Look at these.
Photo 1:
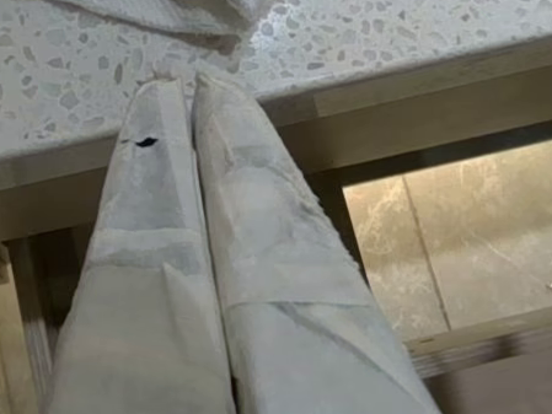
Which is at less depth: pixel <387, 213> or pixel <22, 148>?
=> Pixel <22, 148>
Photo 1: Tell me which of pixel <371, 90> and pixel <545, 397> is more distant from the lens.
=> Pixel <545, 397>
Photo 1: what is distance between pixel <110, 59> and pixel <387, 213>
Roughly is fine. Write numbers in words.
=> Nine hundred seven millimetres
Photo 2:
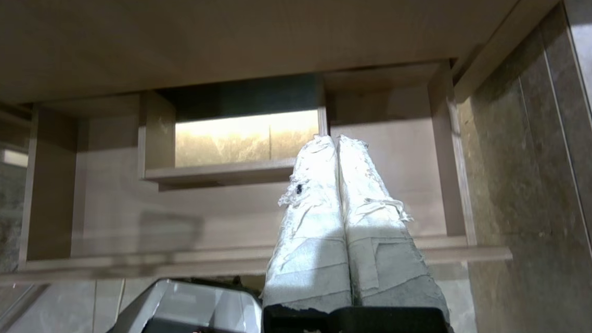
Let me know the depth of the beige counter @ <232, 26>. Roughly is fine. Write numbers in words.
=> Four hundred eighty-seven millimetres
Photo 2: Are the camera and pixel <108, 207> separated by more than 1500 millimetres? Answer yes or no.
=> No
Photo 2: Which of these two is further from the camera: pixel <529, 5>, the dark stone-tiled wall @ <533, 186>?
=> The dark stone-tiled wall @ <533, 186>
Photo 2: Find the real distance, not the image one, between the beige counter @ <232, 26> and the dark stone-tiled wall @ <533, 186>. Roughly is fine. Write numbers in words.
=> Five hundred eighty-four millimetres
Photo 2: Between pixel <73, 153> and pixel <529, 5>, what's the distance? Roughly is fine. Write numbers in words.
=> One thousand ten millimetres
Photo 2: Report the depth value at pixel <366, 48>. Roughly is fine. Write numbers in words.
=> Five hundred sixty-five millimetres
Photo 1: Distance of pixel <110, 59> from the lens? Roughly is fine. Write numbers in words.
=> Two hundred one millimetres
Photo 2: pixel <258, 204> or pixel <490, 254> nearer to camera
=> Pixel <490, 254>
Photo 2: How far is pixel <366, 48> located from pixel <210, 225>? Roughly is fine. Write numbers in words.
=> Five hundred thirty-three millimetres
